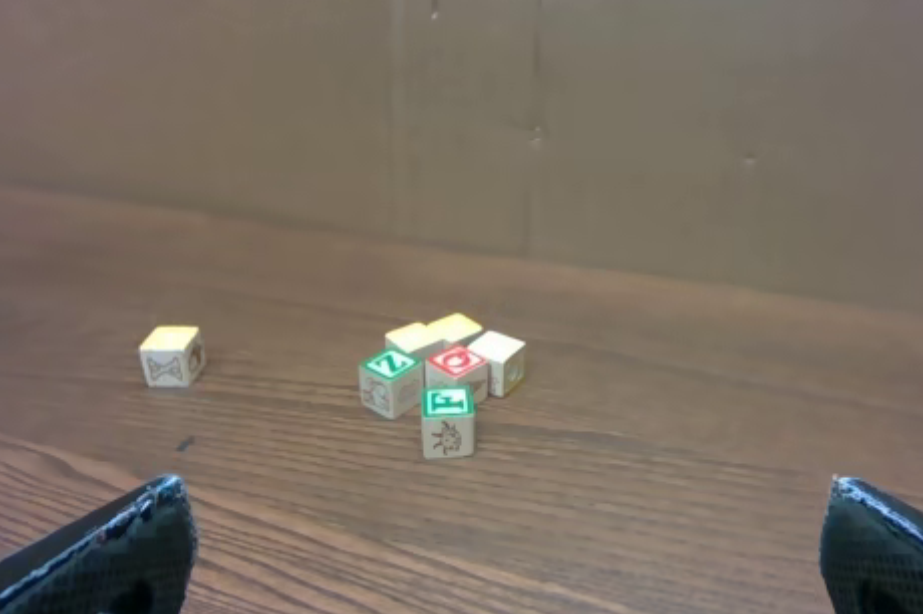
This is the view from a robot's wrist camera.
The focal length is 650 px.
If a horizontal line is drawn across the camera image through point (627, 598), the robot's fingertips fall above it.
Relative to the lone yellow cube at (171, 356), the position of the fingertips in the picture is lower.
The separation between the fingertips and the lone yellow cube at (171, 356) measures 40.4 centimetres.
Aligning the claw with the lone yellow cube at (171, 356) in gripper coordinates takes 22.4 centimetres left and 15.8 centimetres down.
